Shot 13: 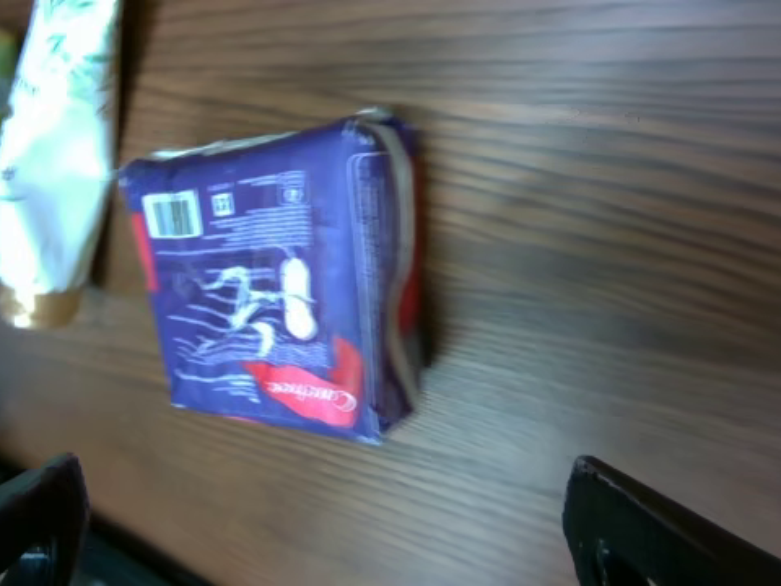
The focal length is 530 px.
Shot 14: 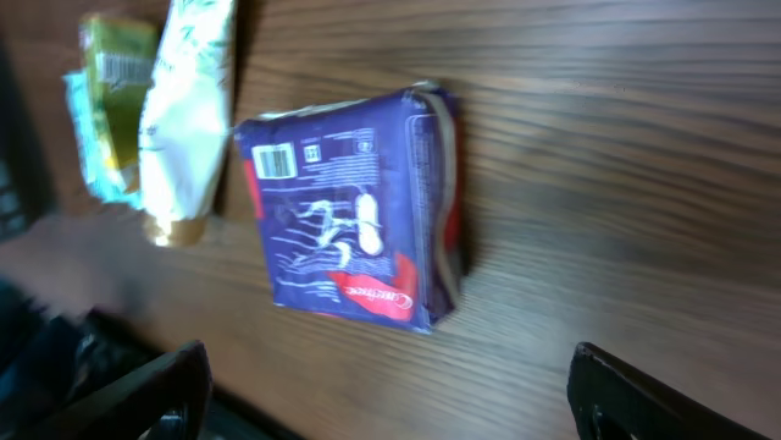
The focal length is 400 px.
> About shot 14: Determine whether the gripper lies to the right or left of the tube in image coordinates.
Right
